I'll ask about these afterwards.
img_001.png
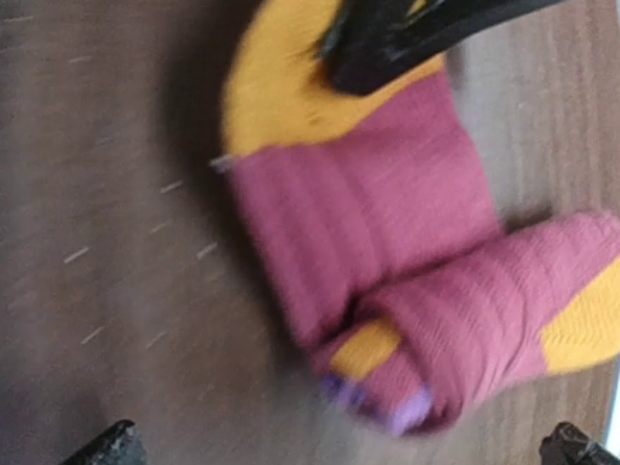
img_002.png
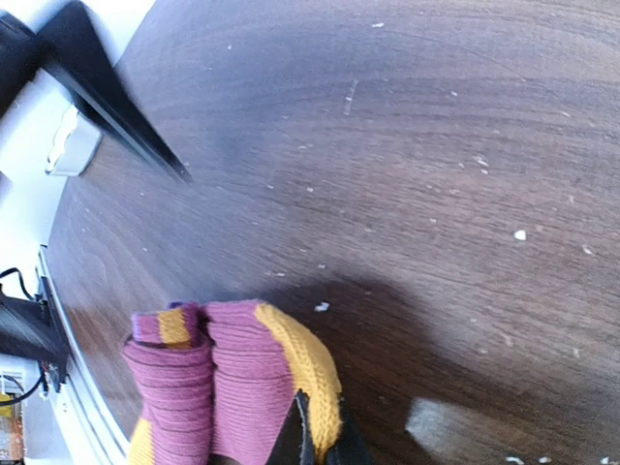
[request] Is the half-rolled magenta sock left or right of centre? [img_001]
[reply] right
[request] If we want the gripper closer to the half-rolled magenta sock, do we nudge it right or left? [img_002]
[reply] left
